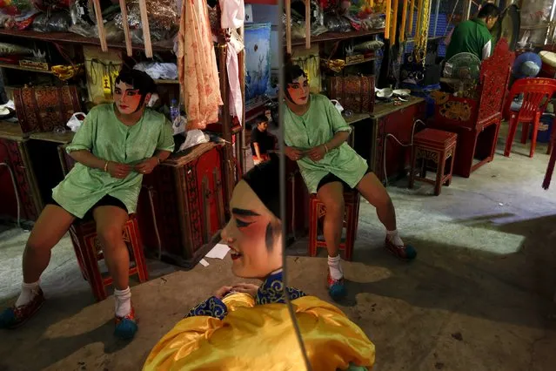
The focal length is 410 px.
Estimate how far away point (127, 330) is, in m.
1.939
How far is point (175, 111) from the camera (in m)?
2.334
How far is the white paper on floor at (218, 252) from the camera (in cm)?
253.5
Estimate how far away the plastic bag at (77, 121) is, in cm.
241.6
